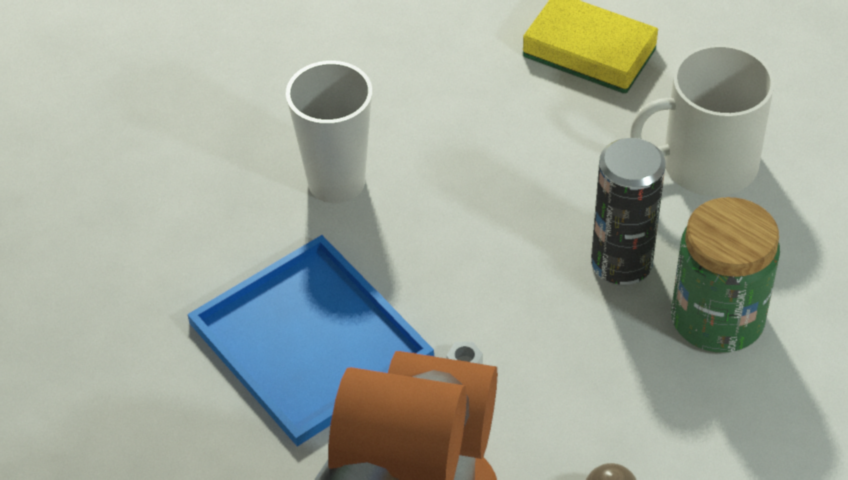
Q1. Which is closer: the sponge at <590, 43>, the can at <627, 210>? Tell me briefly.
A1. Should be the can.

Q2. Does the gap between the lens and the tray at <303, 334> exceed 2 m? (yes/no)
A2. no

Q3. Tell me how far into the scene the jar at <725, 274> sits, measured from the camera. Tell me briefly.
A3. The jar at <725, 274> sits about 1.41 m away.

